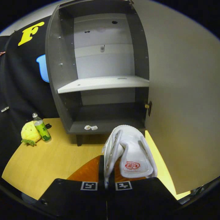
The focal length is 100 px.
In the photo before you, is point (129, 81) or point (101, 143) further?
point (101, 143)

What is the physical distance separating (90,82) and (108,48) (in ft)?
0.958

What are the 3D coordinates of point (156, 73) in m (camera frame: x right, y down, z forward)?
(0.137, -0.126, 0.252)

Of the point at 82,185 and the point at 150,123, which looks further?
the point at 150,123

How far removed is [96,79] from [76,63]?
208mm

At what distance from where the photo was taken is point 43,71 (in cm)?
55.4

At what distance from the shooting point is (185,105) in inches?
6.31

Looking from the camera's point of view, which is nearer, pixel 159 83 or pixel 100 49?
pixel 159 83

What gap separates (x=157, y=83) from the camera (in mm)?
262

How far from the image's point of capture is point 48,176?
0.265 m

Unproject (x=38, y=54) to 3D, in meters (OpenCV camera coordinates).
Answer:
(-0.538, -0.498, 0.498)

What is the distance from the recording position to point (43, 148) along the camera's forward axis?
428mm

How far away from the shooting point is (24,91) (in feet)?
1.911

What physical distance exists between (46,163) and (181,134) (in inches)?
21.05

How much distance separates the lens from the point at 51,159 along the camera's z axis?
14.35 inches

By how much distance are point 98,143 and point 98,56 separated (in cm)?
54.1

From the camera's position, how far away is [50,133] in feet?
1.816
